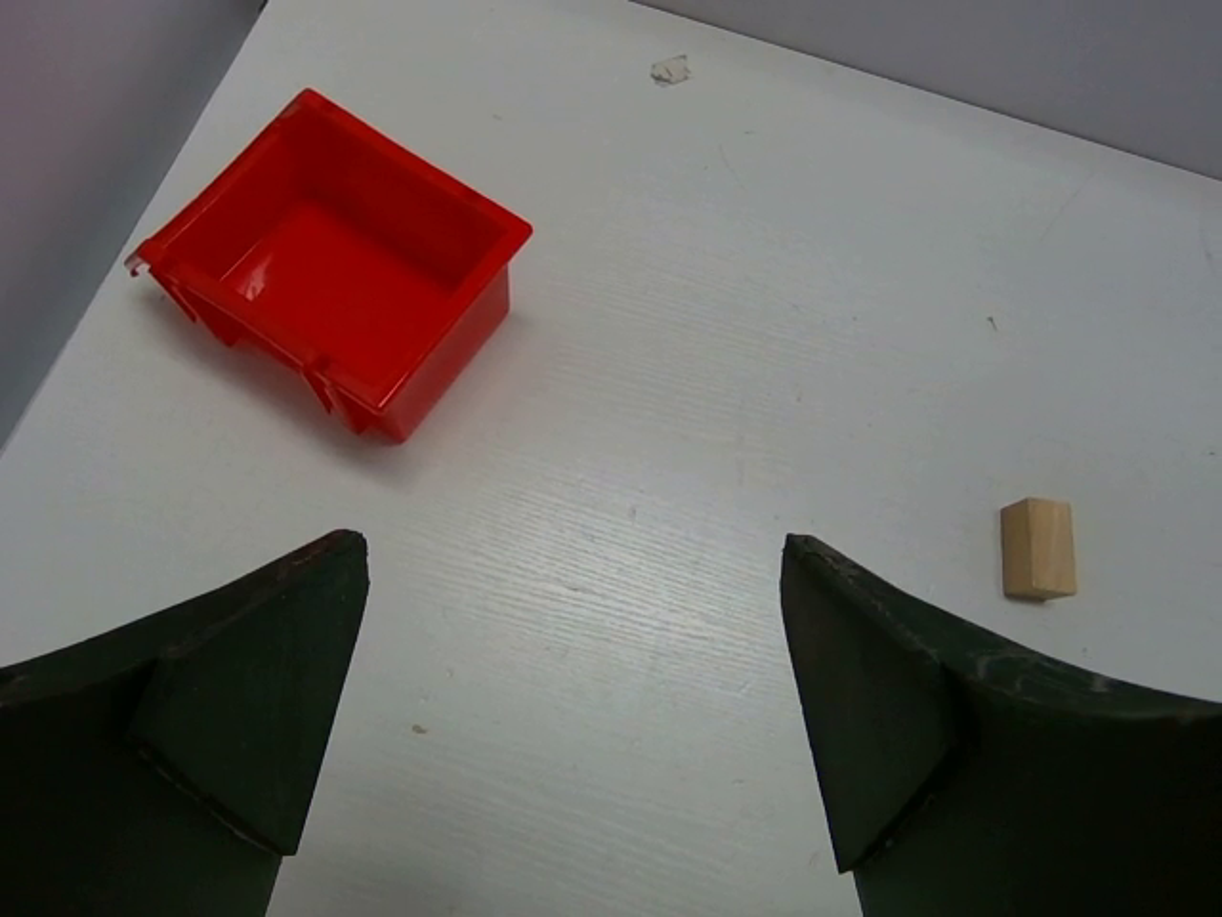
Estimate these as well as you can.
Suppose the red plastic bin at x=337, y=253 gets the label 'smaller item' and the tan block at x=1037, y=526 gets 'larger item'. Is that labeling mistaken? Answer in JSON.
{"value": "yes"}
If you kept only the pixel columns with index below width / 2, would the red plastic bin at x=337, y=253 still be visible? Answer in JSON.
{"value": "yes"}
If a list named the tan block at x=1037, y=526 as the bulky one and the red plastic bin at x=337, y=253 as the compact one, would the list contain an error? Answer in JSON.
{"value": "yes"}
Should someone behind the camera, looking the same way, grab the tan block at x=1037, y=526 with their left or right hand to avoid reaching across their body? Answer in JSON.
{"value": "right"}
